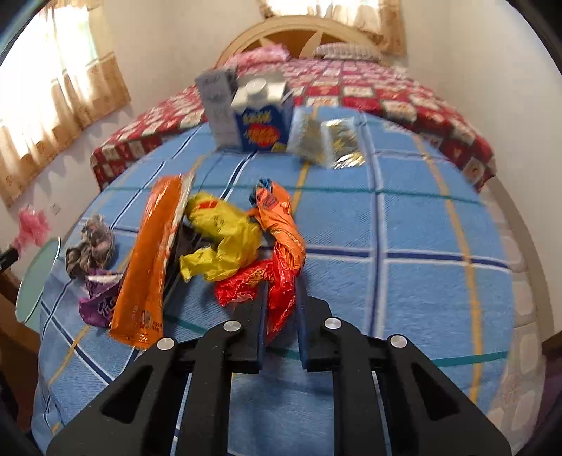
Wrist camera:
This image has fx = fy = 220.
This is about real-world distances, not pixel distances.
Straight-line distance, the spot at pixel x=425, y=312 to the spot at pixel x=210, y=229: 15 cm.
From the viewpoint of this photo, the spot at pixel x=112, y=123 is 143 cm away.
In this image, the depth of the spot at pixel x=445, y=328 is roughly 10 cm.
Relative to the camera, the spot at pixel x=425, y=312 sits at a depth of 11 cm.
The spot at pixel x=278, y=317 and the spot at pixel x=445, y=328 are 11 cm apart.
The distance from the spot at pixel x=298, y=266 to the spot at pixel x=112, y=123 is 231 cm.
